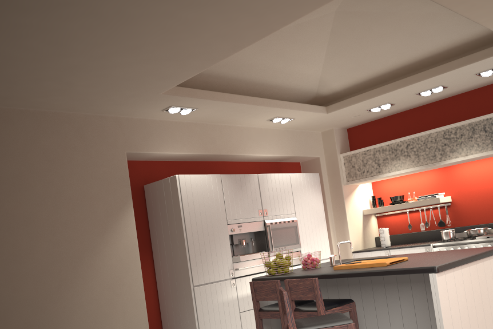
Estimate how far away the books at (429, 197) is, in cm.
768.2
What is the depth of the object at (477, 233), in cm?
711.1
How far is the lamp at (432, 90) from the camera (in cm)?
656.0
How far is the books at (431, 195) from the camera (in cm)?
768.7
